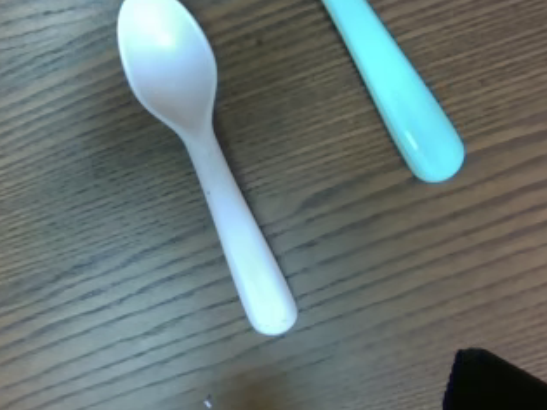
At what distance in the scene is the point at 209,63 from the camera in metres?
0.204

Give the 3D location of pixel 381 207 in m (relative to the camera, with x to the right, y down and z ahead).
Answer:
(0.044, 0.001, 0.254)

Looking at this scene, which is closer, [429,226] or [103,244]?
[103,244]

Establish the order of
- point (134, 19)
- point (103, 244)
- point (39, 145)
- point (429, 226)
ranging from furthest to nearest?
point (429, 226)
point (103, 244)
point (39, 145)
point (134, 19)

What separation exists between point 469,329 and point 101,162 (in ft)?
0.621

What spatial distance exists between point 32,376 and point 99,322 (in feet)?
0.147

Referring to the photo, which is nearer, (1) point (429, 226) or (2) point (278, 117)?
(2) point (278, 117)

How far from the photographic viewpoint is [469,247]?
0.270 m

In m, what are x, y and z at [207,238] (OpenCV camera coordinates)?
(-0.029, 0.015, 0.244)

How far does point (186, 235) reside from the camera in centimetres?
24.1

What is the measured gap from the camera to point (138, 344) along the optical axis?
25.9 centimetres

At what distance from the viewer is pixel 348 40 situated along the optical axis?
214mm

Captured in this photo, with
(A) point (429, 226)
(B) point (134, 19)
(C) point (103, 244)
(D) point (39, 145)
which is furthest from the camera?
(A) point (429, 226)

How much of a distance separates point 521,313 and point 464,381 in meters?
0.210

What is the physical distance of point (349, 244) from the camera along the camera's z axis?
0.258m

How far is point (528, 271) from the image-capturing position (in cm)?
28.1

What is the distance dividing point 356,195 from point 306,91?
0.169 feet

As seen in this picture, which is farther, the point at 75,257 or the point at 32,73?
the point at 75,257

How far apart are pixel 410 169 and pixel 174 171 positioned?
98 millimetres

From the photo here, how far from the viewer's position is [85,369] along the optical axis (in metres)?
0.259

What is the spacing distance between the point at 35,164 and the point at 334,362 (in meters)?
0.167

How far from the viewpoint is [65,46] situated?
0.200 meters

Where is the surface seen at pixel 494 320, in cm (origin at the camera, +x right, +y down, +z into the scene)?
(10.1, 5.4, 28.9)
